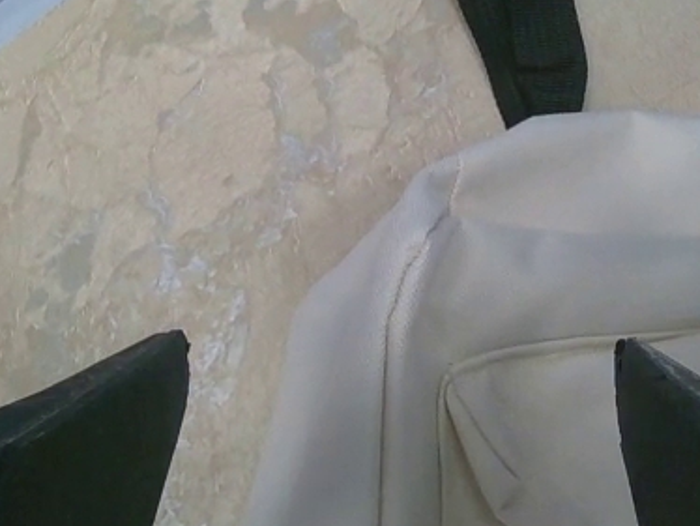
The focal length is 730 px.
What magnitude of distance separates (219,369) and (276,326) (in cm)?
2.5

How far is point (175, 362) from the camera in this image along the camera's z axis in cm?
14.7

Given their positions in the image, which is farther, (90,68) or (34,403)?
(90,68)

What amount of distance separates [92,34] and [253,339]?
142mm

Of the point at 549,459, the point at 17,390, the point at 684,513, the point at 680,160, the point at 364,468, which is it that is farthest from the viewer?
the point at 17,390

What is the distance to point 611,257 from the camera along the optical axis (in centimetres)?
19.4

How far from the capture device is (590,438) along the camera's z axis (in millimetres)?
185

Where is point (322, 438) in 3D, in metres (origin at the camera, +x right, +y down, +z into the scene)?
(-0.006, 0.038, 0.162)

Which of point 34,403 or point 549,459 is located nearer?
point 34,403

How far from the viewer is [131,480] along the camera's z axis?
12.8 cm

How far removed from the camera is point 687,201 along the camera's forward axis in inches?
8.15

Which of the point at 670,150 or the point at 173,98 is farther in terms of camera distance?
the point at 173,98

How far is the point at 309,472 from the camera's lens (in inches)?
6.45

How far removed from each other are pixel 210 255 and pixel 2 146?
0.098m

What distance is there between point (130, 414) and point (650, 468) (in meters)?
0.088

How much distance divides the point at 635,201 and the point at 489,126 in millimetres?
74

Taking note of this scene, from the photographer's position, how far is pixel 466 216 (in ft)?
0.617

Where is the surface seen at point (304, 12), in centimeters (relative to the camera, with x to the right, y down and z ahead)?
(-1.8, -9.9, 28.7)

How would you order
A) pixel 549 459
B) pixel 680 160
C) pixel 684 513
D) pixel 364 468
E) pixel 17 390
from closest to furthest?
pixel 684 513 < pixel 364 468 < pixel 549 459 < pixel 680 160 < pixel 17 390

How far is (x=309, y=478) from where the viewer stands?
16.3 cm

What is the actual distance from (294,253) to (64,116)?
11.0cm

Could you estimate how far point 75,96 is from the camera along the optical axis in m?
0.298

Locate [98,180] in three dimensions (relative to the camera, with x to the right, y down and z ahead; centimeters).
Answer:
(-9.5, -3.2, 28.9)
